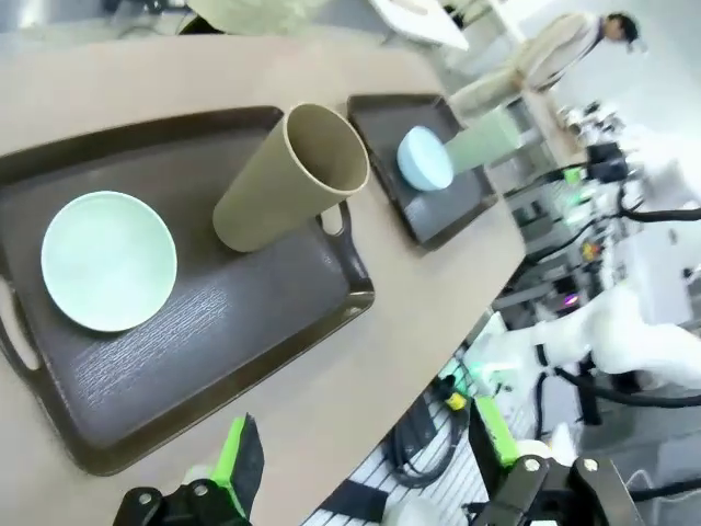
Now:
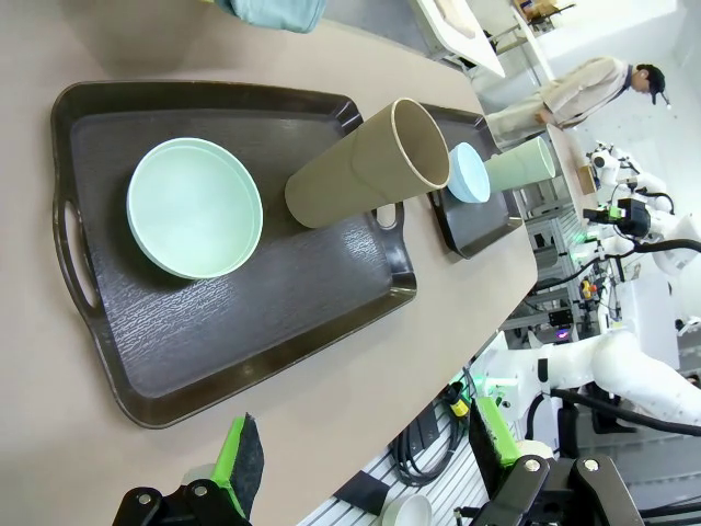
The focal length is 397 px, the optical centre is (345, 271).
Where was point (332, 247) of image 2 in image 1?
[276, 265]
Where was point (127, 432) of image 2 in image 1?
[83, 482]
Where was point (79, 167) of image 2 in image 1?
[5, 239]
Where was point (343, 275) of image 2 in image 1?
[292, 293]
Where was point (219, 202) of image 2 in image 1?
[138, 247]
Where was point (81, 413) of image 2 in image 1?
[42, 467]
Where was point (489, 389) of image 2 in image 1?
[487, 376]
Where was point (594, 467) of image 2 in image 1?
on the gripper
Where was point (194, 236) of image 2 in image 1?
[117, 287]
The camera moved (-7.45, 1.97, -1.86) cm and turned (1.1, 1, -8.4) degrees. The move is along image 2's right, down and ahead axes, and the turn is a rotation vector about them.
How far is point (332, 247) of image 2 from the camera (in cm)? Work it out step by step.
Match in image 1: (276, 265)
Lens distortion: small
Without the rotation = (276, 265) rotated by (-1.1, -1, 8.4) degrees = (270, 262)
Shift in x = 270 - 332 = -62 px
Pixels from centre = 270 - 345 = -75 px
Depth = (focal length * move right - pixels from centre * move ahead) / shift = (397 * (-7.45) - (-75) * (-1.86)) / (-62) = (-2957.65 - 139.5) / (-62) = -3097.15 / (-62) = 50.0 cm
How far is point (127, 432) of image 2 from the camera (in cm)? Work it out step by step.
Match in image 1: (83, 482)
Lens distortion: too large to triangulate
Estimated depth: about 26.4 cm
